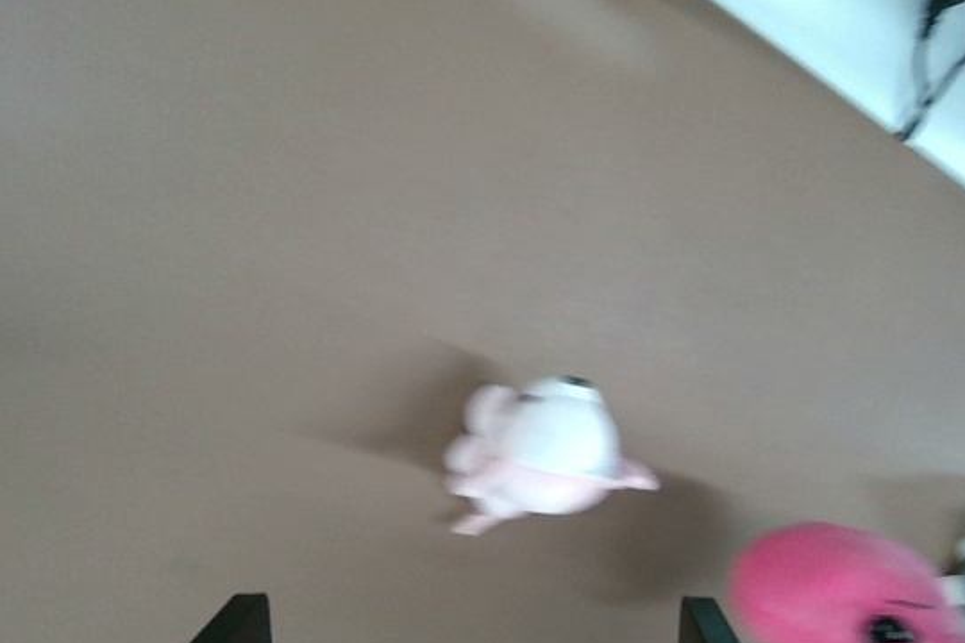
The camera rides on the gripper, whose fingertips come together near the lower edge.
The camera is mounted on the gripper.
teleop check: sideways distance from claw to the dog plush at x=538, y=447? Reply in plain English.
2.5 centimeters to the right.
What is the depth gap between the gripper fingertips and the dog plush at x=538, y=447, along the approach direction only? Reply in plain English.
Roughly 36.1 centimeters.
